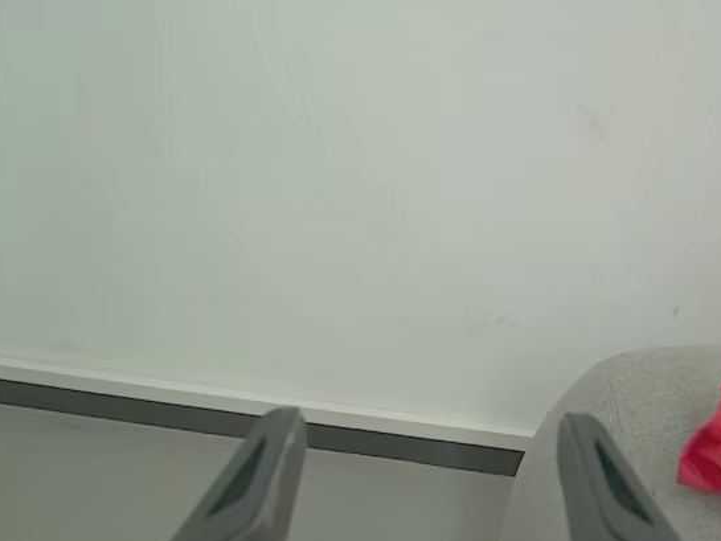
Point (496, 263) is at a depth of 0.677 meters.
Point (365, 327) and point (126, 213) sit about 0.279 meters from each other.
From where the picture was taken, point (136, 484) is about 0.745 meters away.
